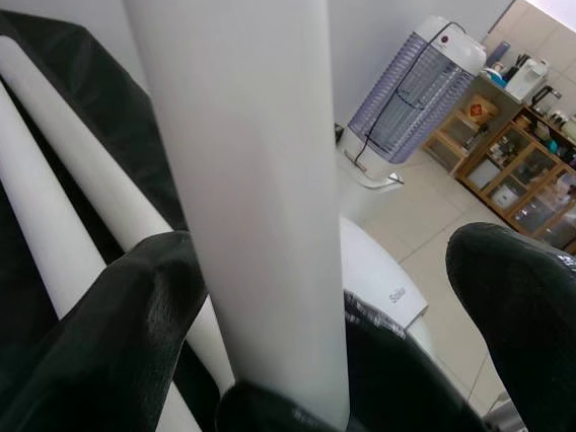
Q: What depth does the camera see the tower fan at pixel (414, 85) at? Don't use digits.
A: ninety-four centimetres
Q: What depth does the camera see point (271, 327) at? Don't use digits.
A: eight centimetres
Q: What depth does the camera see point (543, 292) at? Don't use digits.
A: seven centimetres
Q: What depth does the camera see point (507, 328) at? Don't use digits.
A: eight centimetres
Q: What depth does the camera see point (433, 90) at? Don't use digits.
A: ninety-two centimetres
